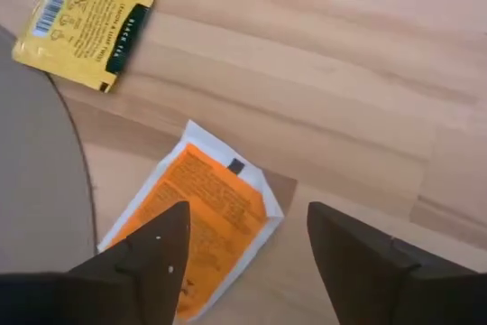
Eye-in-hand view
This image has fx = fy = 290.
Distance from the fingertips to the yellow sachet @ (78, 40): 0.146 metres.
